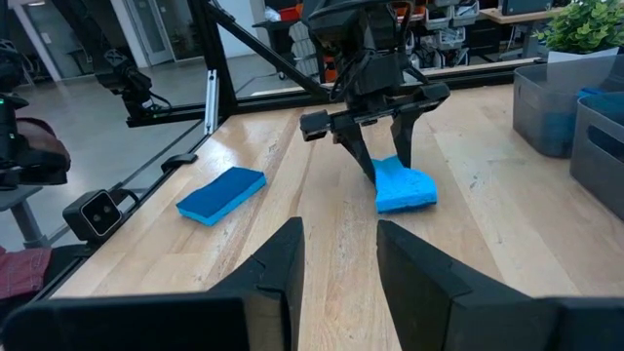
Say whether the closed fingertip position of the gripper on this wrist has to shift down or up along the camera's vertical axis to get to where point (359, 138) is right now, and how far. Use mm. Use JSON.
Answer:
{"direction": "up", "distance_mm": 63}

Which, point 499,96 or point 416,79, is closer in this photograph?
point 499,96

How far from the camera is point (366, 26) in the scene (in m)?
0.333

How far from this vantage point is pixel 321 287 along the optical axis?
27.3cm

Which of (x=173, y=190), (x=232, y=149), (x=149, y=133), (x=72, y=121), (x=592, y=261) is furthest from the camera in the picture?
(x=72, y=121)

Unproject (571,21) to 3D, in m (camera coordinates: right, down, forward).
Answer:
(0.407, -0.243, 0.490)

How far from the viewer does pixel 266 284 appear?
63 millimetres

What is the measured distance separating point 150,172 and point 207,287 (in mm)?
2543

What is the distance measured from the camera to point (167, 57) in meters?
5.012

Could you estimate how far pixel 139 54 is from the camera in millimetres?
4880

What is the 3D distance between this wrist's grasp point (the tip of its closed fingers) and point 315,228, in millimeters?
235

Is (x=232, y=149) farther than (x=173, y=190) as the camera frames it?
Yes

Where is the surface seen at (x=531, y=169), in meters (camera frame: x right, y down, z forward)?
(0.260, -0.009, 0.371)

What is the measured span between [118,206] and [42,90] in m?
5.946

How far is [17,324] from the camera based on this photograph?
1.39 inches

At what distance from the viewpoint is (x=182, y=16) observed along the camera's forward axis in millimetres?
4789

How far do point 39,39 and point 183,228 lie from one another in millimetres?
5834

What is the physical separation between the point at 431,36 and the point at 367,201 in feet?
6.854

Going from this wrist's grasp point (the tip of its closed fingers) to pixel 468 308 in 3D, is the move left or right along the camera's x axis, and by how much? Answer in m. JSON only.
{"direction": "right", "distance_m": 0.017}

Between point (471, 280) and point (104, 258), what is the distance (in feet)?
1.315

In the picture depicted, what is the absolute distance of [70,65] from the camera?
4.626 m

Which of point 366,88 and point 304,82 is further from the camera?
point 304,82

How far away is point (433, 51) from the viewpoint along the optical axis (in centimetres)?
209.1

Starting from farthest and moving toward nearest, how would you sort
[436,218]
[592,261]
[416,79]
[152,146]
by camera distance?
1. [152,146]
2. [416,79]
3. [436,218]
4. [592,261]

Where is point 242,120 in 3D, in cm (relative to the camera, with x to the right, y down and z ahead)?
(-15.8, -12.6, 70.9)

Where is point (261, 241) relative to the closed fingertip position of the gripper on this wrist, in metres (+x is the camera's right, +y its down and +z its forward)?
(-0.065, 0.051, 0.228)

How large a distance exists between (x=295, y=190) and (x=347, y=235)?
115 mm
